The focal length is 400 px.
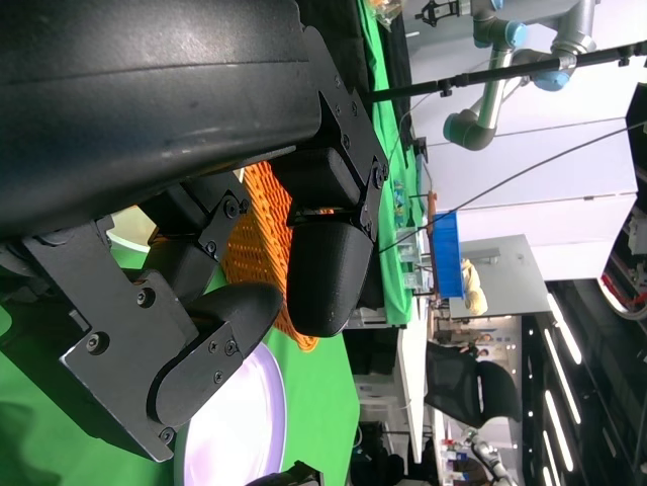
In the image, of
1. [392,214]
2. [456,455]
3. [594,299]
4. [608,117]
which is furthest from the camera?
[594,299]

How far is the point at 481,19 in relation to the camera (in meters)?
1.343

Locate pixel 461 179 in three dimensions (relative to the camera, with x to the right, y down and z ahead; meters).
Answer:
(0.719, -0.352, 2.168)

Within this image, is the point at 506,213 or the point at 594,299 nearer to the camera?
the point at 506,213

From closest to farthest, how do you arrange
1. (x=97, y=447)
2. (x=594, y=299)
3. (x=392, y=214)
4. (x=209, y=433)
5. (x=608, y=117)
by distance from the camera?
(x=97, y=447) → (x=209, y=433) → (x=392, y=214) → (x=608, y=117) → (x=594, y=299)

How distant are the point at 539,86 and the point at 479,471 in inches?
97.70

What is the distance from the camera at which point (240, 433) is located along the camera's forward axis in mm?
429

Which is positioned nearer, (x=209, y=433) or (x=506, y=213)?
(x=209, y=433)

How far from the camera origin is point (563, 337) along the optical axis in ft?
15.876

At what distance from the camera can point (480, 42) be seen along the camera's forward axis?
1383 millimetres

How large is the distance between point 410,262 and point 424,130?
3.731 feet

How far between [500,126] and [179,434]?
6.916 ft

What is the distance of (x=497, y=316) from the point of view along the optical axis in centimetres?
137.2

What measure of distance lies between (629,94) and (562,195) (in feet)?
1.715

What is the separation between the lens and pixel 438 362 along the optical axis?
219.7 centimetres

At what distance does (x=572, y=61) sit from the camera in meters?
0.792

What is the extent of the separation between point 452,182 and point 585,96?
0.725m

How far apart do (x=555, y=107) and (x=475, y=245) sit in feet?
2.749

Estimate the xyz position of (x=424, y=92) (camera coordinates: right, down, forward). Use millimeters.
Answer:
(203, -326, 853)

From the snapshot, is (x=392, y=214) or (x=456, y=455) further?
(x=456, y=455)

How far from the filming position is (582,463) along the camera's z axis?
4.749 m

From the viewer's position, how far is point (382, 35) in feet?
3.458

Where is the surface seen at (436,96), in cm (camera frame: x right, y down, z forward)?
(52.7, -73.1, 196.0)
